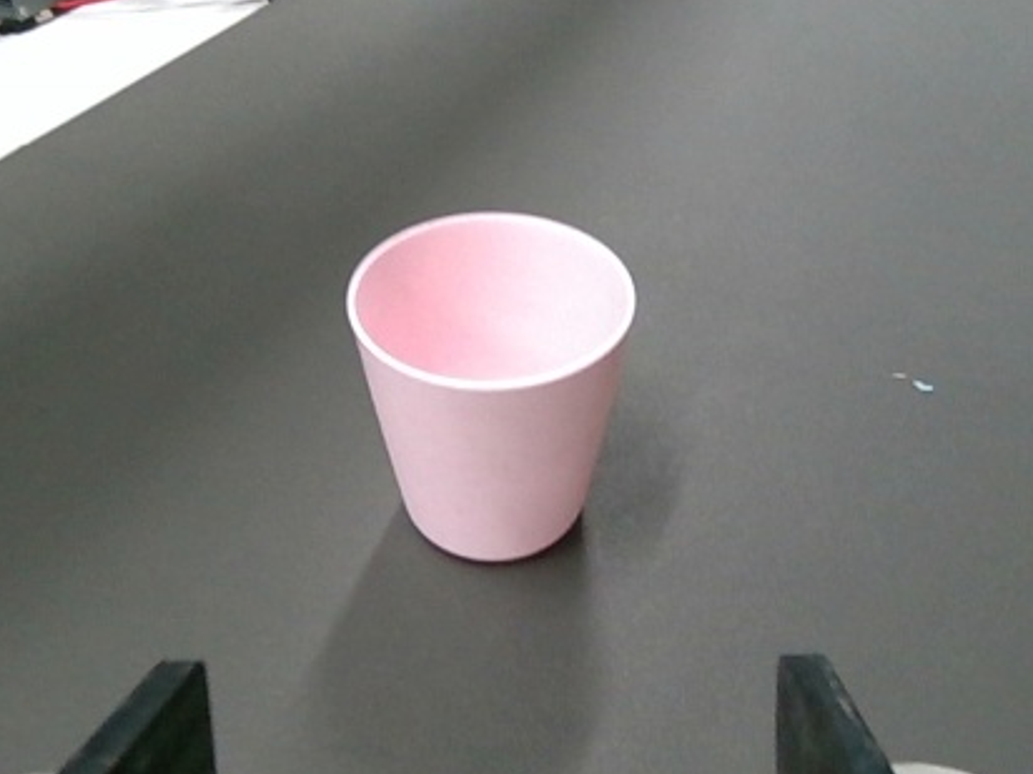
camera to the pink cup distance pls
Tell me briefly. In camera coordinates, the pink cup has a depth of 296mm.
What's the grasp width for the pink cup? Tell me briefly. The width across the pink cup works out to 68mm.
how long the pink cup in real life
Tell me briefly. The maximum extent of the pink cup is roughly 98mm.
